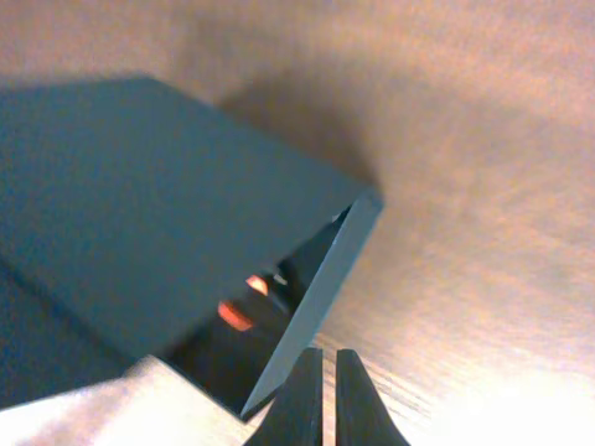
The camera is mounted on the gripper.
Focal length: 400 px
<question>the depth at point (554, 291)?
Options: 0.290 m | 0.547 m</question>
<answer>0.290 m</answer>
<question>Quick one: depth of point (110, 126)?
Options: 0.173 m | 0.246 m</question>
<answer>0.246 m</answer>
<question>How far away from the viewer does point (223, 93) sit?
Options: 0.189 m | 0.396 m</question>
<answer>0.396 m</answer>
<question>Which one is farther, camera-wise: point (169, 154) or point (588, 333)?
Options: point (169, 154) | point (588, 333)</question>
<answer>point (588, 333)</answer>
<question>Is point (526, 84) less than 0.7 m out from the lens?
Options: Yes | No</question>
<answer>Yes</answer>
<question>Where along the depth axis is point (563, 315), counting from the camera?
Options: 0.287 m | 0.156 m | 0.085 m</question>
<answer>0.287 m</answer>
